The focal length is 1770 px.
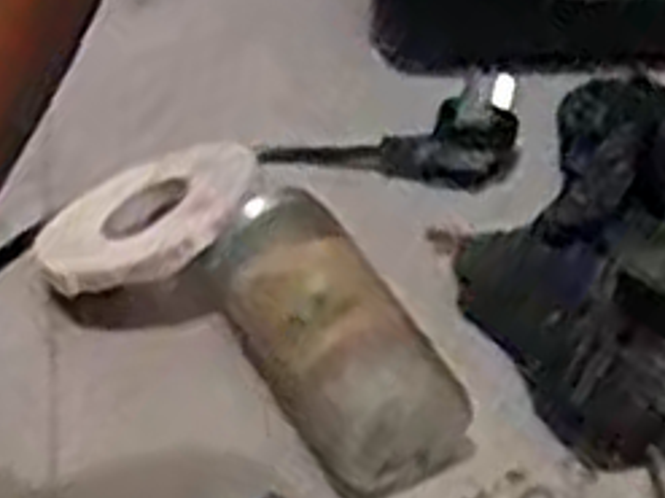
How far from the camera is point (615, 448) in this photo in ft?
2.125

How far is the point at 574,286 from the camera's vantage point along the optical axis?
2.109 ft

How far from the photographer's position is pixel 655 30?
791mm

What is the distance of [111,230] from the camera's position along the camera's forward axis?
72.7 centimetres

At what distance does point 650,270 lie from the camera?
662 millimetres

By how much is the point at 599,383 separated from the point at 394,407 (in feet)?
0.250

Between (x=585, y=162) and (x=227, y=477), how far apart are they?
188mm

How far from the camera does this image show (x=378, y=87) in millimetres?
838

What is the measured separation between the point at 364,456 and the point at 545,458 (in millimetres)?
71

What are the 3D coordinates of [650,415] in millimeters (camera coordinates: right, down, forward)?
(117, 61, 647)

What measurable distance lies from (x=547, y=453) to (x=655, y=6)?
0.232 metres

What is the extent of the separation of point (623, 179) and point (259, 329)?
0.153 meters

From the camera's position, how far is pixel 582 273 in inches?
25.33

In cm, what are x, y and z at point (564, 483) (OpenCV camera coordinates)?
(8.5, 8.6, 64.3)

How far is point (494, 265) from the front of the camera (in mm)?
676

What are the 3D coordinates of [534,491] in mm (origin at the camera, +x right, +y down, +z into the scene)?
(74, 89, 642)

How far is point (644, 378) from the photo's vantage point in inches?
25.56

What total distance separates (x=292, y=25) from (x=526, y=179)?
0.141 m
